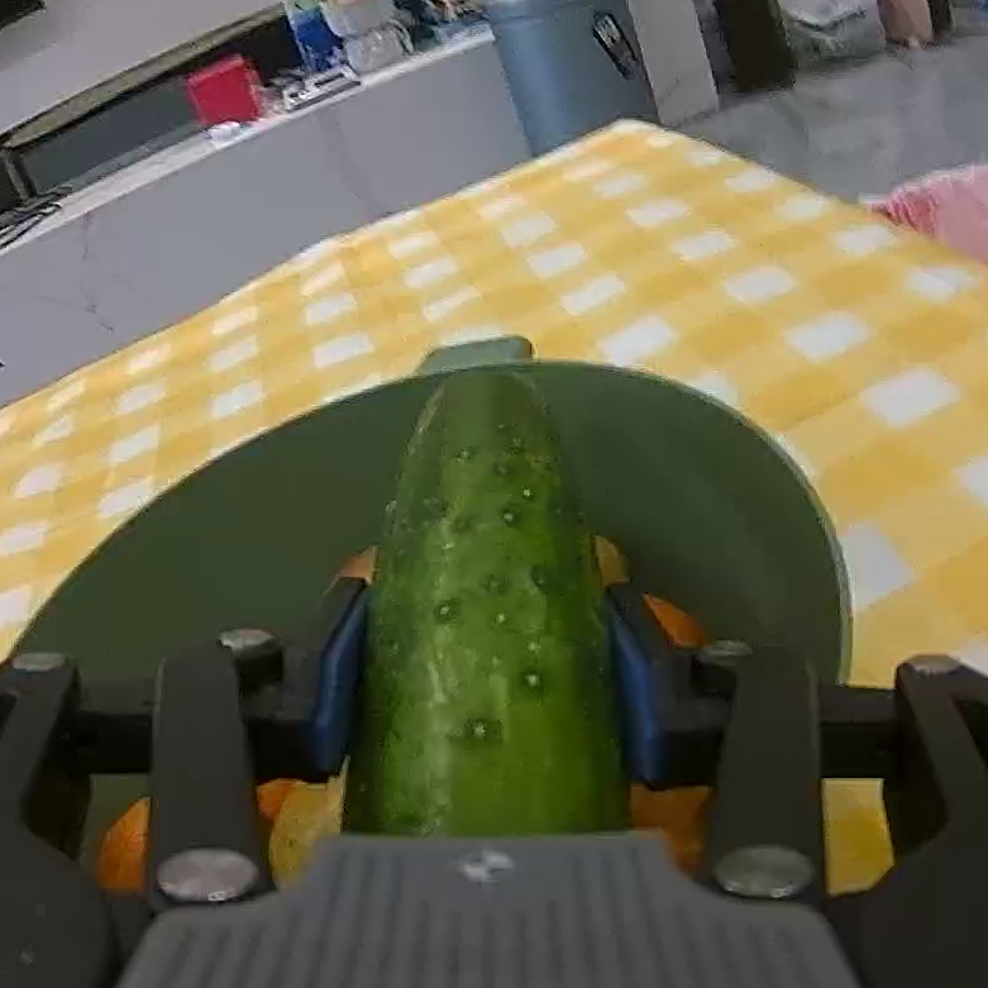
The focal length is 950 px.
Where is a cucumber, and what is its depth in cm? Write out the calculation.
Position in the image: (491, 614)
Edges: (371, 604), (605, 604)
Size in pixels = 605 - 371 = 234 px
Actual size ≈ 2.9 cm
Depth = focal length × actual size / size in pixels = 950 × 2.9 / 234 = 11.8 cm
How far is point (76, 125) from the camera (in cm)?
180.4
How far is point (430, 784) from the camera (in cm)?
9.0
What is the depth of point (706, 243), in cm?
45.6
